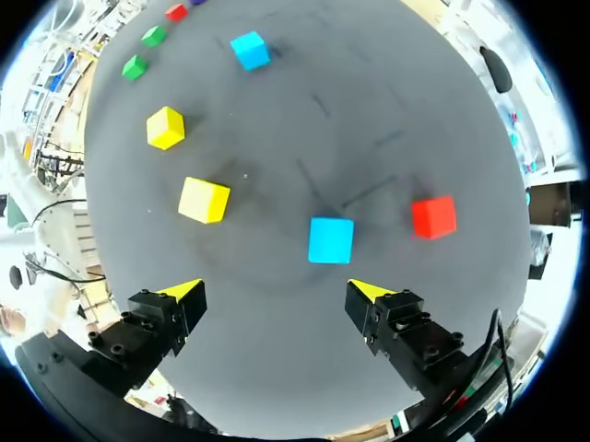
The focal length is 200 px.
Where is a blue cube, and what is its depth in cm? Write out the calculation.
Pixel: (331, 240)
Endpoints: (330, 262), (332, 217)
Size in pixels = √((332 - 330)² + (262 - 217)²) = 45 px
True size ≈ 3.1 cm
Depth = focal length · true size / size in pixels = 200 · 3.1 / 45 = 13.8 cm
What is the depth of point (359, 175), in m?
0.154
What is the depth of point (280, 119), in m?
0.163
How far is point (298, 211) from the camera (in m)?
0.162
